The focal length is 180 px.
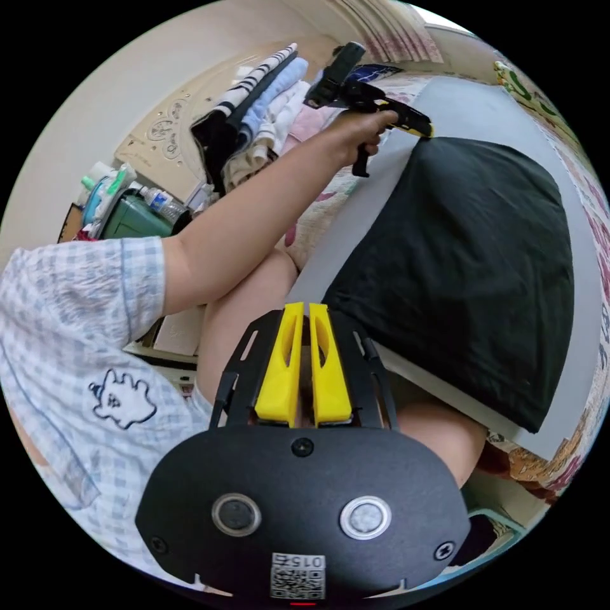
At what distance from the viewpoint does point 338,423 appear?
59 millimetres

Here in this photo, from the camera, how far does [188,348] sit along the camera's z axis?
1.071 meters

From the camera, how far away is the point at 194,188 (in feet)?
3.526

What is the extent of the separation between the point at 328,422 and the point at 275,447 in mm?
23

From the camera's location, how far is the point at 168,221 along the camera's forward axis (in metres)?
0.892

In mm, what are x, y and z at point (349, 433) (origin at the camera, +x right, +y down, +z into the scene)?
(15, 38, 47)

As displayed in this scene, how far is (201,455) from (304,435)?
33 millimetres

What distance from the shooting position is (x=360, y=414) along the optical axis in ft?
0.190

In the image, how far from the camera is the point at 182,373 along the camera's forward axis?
53.45 inches

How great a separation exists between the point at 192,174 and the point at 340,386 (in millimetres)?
1648

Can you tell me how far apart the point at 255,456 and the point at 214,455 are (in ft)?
0.044

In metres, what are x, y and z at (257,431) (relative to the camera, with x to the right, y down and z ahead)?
(-0.014, 0.038, 0.048)

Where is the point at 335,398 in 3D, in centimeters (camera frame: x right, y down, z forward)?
(1.3, 3.4, 6.5)

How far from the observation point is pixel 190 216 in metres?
0.783

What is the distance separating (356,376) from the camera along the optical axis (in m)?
0.072

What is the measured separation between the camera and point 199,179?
1047 mm

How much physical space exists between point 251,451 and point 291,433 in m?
0.014

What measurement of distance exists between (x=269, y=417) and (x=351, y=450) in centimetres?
3.2
